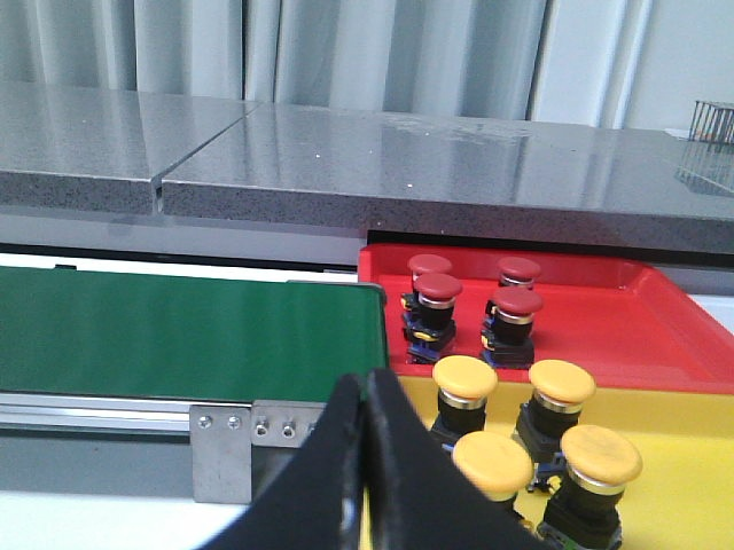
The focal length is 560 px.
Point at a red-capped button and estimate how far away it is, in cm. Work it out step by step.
Location: (434, 285)
Edges: (415, 286), (461, 286)
Span in pixels = 461 - 415 = 46 px
Physical span ≈ 3.6 cm
Distance from the camera = focal length × physical span / span in pixels = 560 × 3.6 / 46 = 43.8 cm
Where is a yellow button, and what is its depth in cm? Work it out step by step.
Location: (465, 377)
Edges: (432, 376), (497, 376)
Span in pixels = 497 - 432 = 65 px
Physical span ≈ 3.7 cm
Distance from the camera = focal length × physical span / span in pixels = 560 × 3.7 / 65 = 31.9 cm
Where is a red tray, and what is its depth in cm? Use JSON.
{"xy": [613, 317], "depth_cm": 56.9}
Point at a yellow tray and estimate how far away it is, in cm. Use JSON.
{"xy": [679, 504], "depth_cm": 34.8}
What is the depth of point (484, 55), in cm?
120.6
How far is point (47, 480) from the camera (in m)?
0.34
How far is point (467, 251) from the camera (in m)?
0.62
